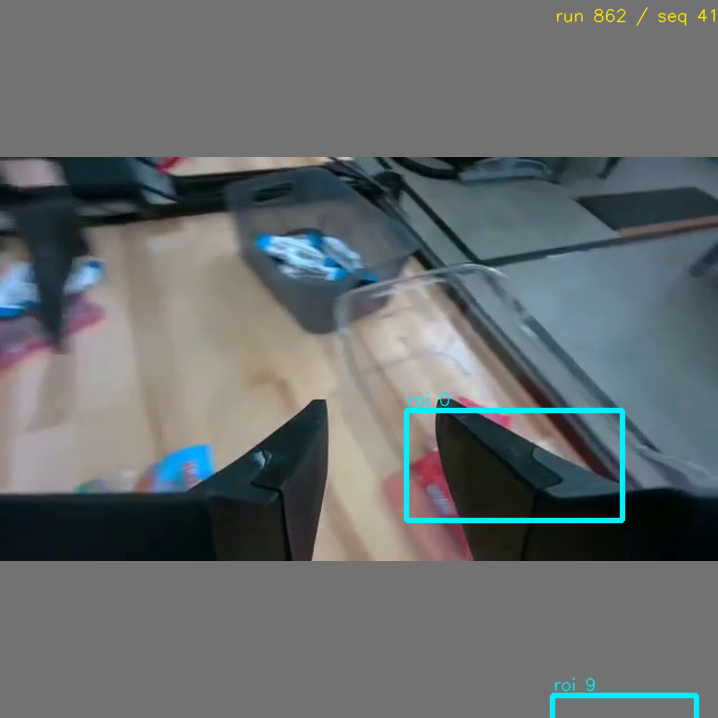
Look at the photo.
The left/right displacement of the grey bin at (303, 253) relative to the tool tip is 7.7 centimetres to the left.
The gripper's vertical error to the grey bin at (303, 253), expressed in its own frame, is 1.8 centimetres up.
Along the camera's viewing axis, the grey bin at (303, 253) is 44.4 centimetres out.
